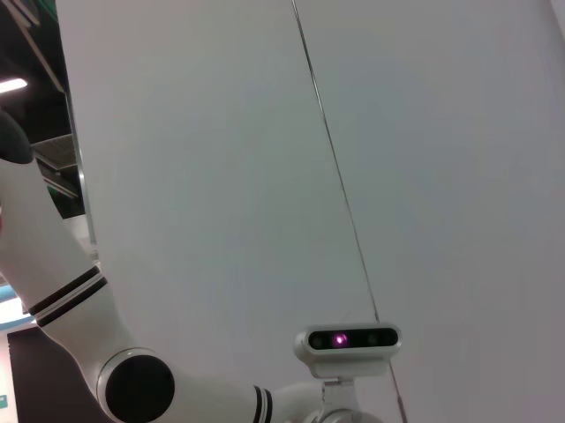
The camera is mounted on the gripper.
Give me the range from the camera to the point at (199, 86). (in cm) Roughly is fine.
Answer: around 82 cm
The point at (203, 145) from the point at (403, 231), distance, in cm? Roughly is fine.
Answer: around 32 cm
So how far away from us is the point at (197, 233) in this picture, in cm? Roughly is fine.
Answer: around 79 cm
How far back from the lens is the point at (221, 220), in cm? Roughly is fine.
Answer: around 79 cm
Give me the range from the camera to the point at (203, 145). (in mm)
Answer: around 804 mm
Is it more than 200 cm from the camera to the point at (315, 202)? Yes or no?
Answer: no
